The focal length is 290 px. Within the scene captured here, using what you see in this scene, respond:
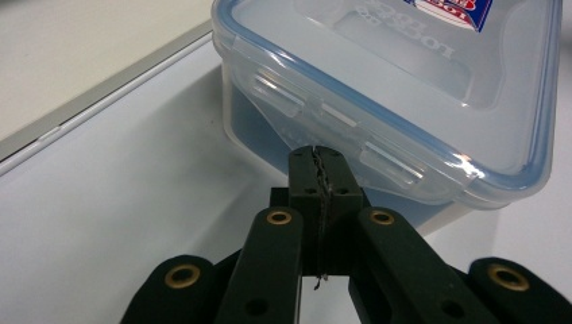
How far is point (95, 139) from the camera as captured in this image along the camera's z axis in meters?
0.14

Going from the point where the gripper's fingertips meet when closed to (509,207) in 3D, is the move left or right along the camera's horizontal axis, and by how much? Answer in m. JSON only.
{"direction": "right", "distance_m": 0.115}

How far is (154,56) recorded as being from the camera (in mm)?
163

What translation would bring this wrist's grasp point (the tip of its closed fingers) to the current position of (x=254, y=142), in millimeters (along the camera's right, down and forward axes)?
(-25, -17, 29)

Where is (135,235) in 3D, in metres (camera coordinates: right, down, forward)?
(-0.061, 0.030, 0.118)

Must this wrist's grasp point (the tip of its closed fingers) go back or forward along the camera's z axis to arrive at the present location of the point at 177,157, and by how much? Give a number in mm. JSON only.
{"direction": "forward", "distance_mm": 28}

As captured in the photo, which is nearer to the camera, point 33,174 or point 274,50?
point 274,50

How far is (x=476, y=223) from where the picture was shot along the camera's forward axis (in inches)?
6.02

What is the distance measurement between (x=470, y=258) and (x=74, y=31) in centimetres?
23.6

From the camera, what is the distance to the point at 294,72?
8.9cm

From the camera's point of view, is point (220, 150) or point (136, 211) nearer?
point (136, 211)

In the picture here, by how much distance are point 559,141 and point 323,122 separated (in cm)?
20.8

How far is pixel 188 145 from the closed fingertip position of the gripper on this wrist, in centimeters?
6.9

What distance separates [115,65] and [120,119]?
0.03 m

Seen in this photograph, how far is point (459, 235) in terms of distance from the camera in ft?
0.48

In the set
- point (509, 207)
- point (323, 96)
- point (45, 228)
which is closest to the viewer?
point (323, 96)

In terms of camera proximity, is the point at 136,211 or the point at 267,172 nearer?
the point at 136,211

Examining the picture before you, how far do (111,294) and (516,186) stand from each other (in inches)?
5.49

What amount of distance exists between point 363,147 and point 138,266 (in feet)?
0.31

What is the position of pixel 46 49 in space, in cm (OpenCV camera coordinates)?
(-12.1, -5.7, 14.7)

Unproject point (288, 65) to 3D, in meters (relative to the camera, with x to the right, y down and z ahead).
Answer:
(0.001, -0.030, 0.090)

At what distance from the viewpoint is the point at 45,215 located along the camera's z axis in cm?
11.6

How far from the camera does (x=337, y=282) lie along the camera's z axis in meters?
0.12

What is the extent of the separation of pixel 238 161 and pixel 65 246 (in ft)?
0.25

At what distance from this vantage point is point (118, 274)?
10.9cm

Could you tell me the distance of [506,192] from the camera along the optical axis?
3.42 inches

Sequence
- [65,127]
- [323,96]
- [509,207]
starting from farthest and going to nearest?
[509,207] > [65,127] > [323,96]
